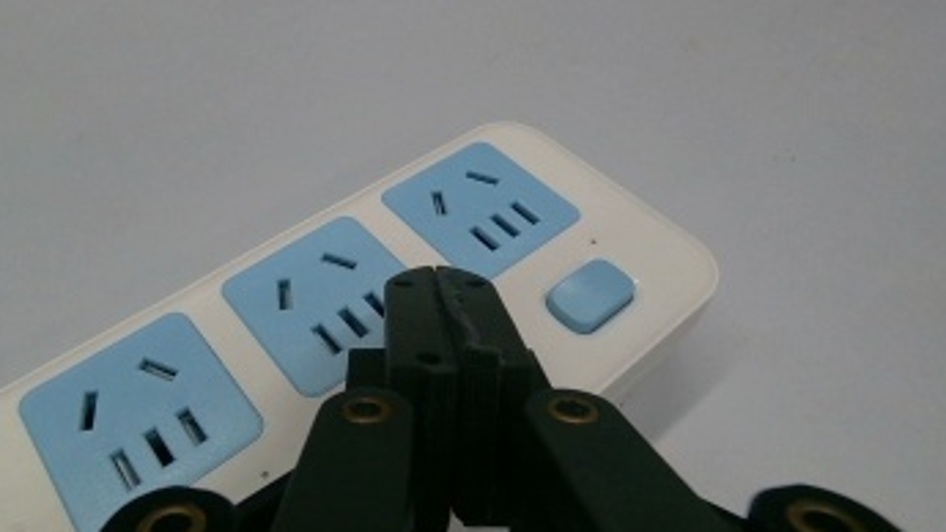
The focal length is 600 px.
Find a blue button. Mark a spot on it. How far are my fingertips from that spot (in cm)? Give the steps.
Where the fingertips would meet: pixel (443, 355), depth ≈ 11.4 cm
Blue button: pixel (590, 292), depth ≈ 12.0 cm
Ahead = object depth − fingertip depth = 12.0 − 11.4 = 0.6 cm
Right of the fingertips ≈ 3.0 cm
Down from the fingertips ≈ -1.2 cm
Total distance = √(ahead² + right² + down²) = √(0.6² + 3.0² + (-1.2)²) = 3.3 cm
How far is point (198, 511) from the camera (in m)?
0.06
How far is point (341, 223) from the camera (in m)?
0.13
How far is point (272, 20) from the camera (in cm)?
23.5
